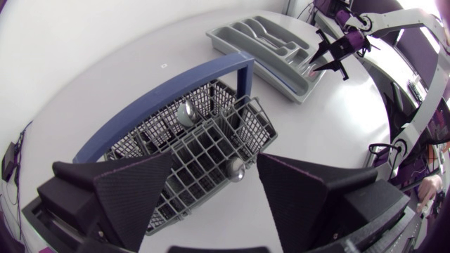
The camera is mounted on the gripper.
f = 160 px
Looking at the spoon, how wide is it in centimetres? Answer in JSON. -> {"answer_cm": 2.0}
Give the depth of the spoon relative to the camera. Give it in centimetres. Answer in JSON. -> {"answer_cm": 16.2}
